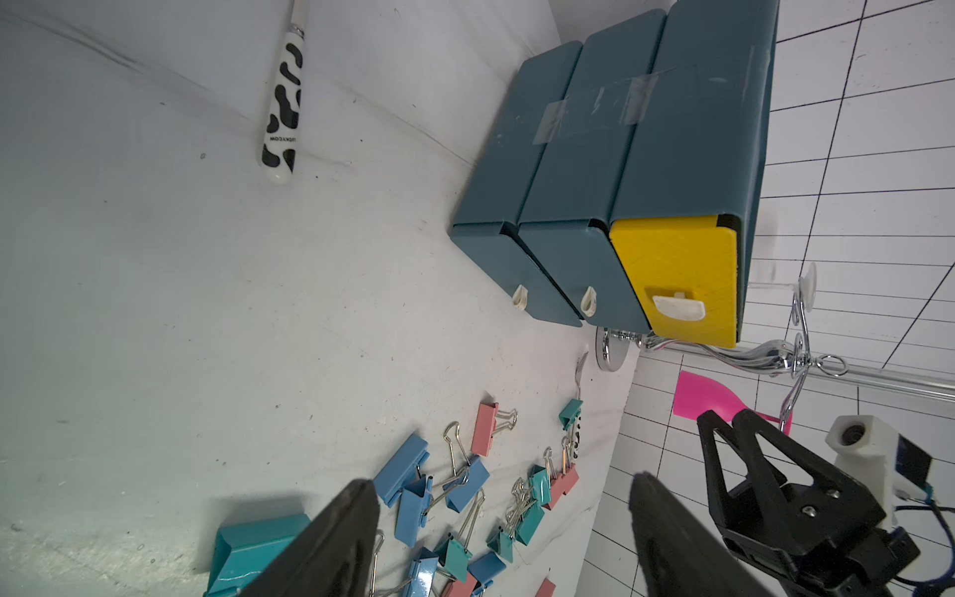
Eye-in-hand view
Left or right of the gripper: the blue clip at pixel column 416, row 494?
left
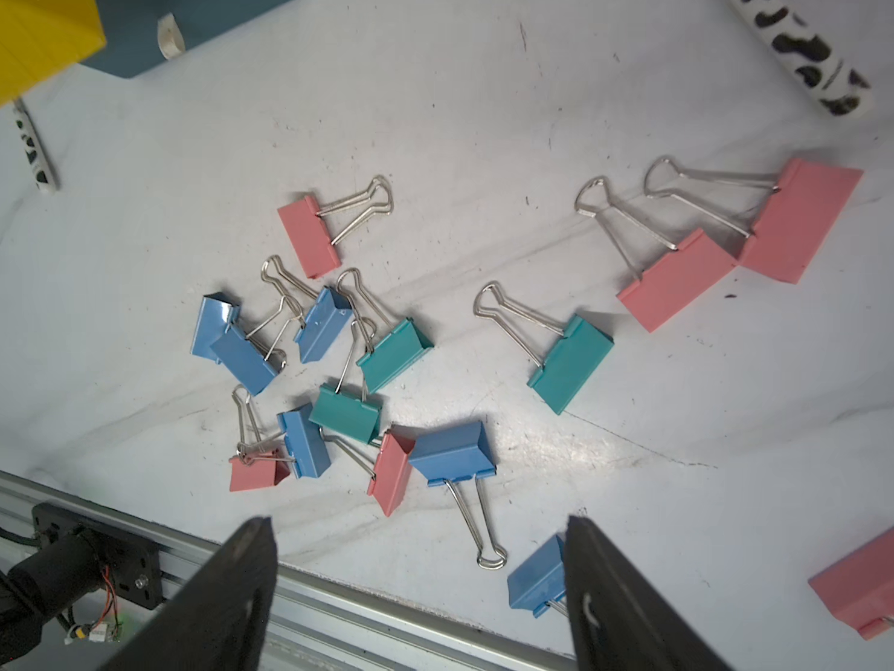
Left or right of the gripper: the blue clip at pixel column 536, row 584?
right
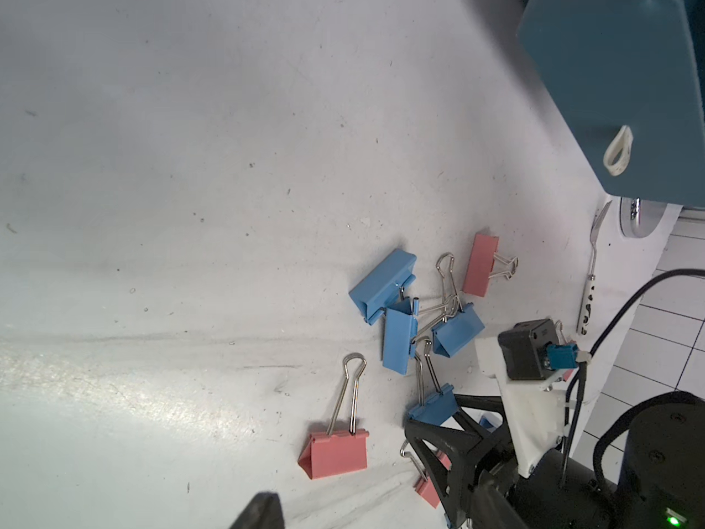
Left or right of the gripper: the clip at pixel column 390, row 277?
right
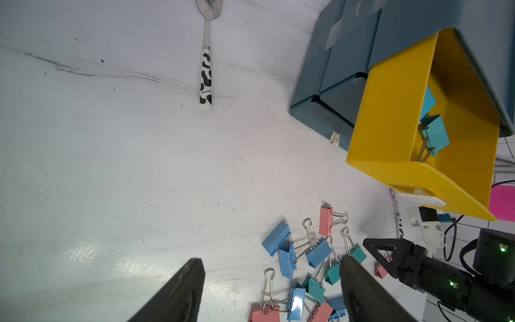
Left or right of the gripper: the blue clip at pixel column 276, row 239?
right
